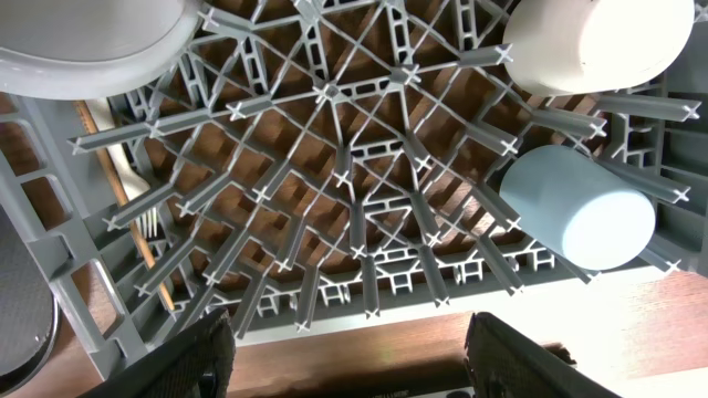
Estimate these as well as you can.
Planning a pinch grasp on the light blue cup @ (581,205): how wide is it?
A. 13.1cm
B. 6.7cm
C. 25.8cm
B. 6.7cm

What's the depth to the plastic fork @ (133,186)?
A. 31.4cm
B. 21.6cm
A. 31.4cm

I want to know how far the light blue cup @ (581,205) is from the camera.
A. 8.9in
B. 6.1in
A. 8.9in

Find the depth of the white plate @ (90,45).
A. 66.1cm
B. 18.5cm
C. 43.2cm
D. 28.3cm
B. 18.5cm

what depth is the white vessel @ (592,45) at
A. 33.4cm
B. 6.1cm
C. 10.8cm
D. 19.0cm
D. 19.0cm

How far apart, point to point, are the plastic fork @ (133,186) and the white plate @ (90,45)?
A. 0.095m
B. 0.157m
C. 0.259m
B. 0.157m

